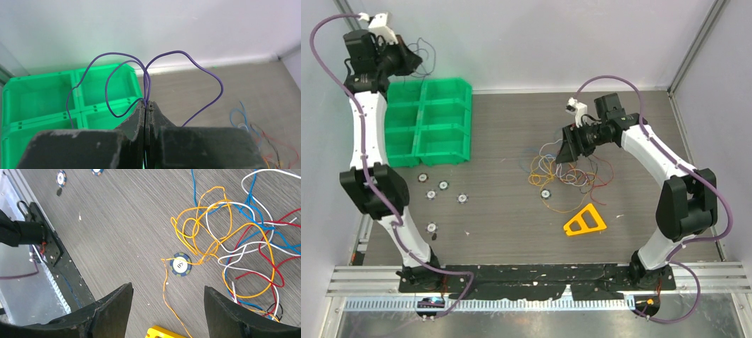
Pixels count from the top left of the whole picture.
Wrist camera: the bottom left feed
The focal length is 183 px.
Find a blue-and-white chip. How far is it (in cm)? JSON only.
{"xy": [180, 265], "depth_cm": 30.7}
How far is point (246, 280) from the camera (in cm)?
26.0
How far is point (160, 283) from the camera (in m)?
0.33
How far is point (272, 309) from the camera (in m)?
0.25
